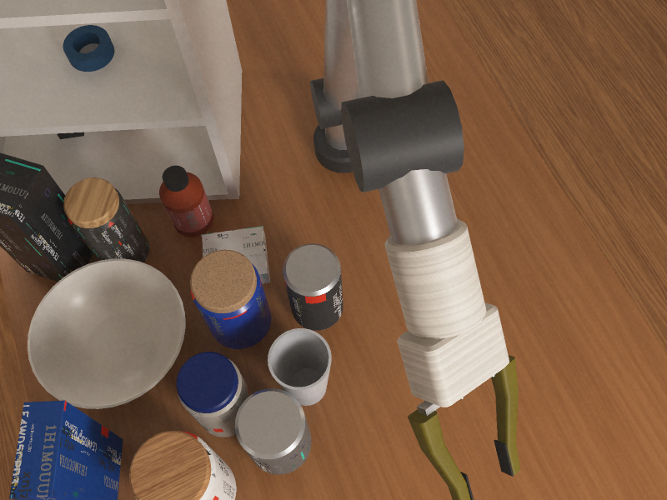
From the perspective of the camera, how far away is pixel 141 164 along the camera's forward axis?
39.87 inches

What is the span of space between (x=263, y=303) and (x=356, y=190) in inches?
9.47

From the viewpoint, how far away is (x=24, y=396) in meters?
1.60

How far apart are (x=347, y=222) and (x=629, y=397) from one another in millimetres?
413

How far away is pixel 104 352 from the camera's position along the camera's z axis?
0.90m

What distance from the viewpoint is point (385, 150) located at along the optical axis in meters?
0.46

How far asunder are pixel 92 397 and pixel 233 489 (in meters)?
0.20

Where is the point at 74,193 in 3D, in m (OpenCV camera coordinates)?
(-0.302, -0.066, 0.843)

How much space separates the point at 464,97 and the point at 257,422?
0.57 meters

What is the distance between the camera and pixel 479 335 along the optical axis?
526mm

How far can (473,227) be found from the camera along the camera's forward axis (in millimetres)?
966

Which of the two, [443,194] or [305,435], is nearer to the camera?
[443,194]

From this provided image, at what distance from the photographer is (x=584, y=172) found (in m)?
1.80

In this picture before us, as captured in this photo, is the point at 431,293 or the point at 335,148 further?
the point at 335,148

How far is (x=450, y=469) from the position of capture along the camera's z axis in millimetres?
544

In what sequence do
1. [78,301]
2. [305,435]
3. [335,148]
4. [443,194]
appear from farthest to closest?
[335,148] > [78,301] > [305,435] > [443,194]

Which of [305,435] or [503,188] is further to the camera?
[503,188]

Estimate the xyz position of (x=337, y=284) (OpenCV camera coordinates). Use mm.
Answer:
(4, 39, 816)

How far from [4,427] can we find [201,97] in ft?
3.64

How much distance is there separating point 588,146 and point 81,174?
130.2 cm

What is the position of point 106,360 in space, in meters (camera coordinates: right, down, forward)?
(-0.283, 0.137, 0.899)

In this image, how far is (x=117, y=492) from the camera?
32.63 inches

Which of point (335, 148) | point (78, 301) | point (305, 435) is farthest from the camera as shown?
point (335, 148)
